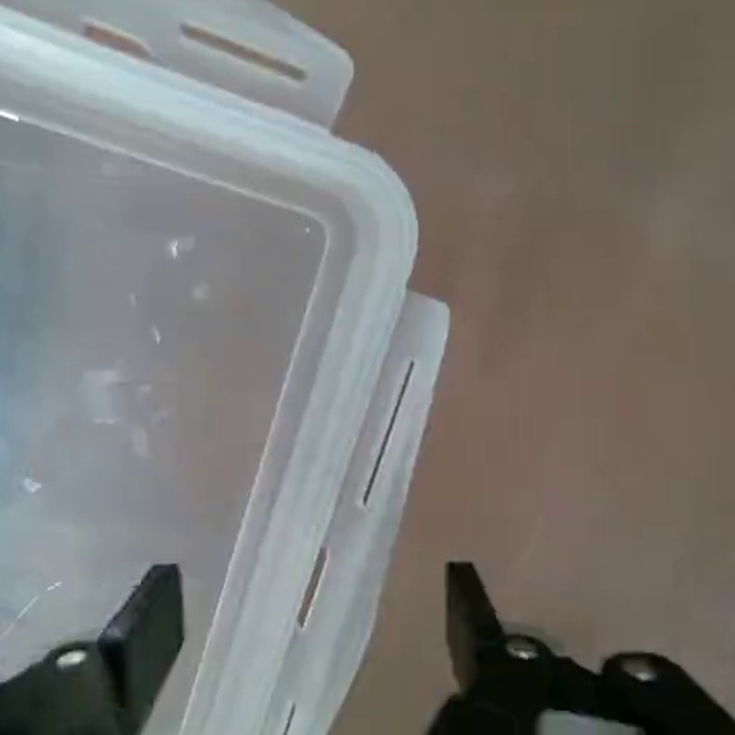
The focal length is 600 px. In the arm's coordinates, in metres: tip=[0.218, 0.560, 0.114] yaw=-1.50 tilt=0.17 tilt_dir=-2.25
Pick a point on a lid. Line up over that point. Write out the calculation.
Lid: pixel (132, 274)
Going straight down, the gripper lands at: (314, 541)
Offset right in the picture: about -0.064 m
Offset up in the picture: about 0.073 m
Picture right, in the arm's axes = (cos(yaw), sin(yaw)) = (cos(-1.50), sin(-1.50)) = (0.071, -0.997)
Picture up, in the arm's axes = (-sin(yaw), cos(yaw)) = (0.997, 0.071)
Move = offset right * picture right + offset up * picture up = -0.064 * (0.071, -0.997) + 0.073 * (0.997, 0.071) = (0.068, 0.069) m
Target = tip + move = (0.218, 0.560) + (0.068, 0.069) = (0.286, 0.629) m
Distance to move = sqrt(0.068^2 + 0.069^2) = 0.097 m
Already lined up (within 0.02 m)? 0.097 >= 0.02, so no
